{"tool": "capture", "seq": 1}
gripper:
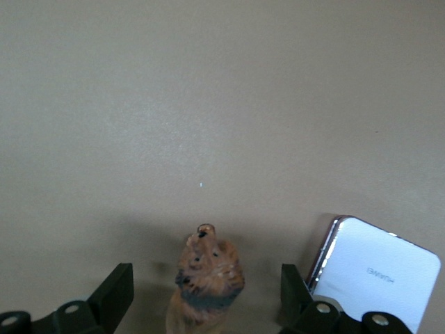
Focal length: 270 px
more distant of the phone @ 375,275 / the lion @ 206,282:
The phone.
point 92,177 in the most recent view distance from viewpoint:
18.3 cm.
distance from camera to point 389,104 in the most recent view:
20.1 cm.
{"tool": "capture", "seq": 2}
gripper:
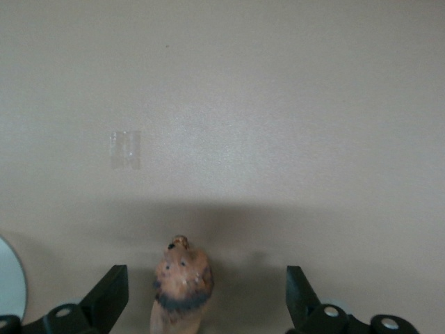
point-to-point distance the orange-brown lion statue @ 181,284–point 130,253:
8.5 cm.
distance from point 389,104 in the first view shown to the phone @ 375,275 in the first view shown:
12.4 cm.
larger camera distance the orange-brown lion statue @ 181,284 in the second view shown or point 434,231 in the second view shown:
Point 434,231 in the second view shown.
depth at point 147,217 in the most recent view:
20.3 cm.
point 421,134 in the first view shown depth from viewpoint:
20.1 cm.
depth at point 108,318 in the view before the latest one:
12.0 cm.
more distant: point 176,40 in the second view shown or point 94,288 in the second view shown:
Point 176,40 in the second view shown.
